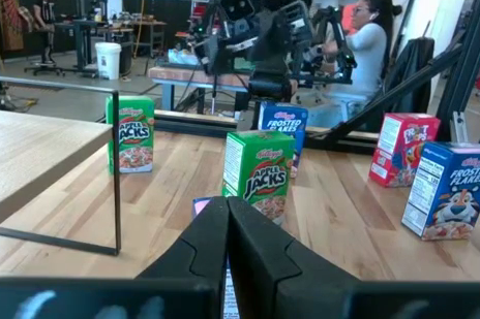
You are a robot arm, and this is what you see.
With 160 mm more along my pointing direction, would I still be short of the blue cereal box at (458, 166)? Write 1 for yes and 0 for no. 1
Find the depth of the green box at (258, 150). Tell me briefly. Roughly 384 mm from the viewpoint.
How far do I shift left or right to line up with the green box at (258, 150)? Tell me briefly. I'd say 55 mm to the right.
Is the blue cereal box at (458, 166) found on the right side of the jaws from the camera's view? Write 1 for yes and 0 for no. 1
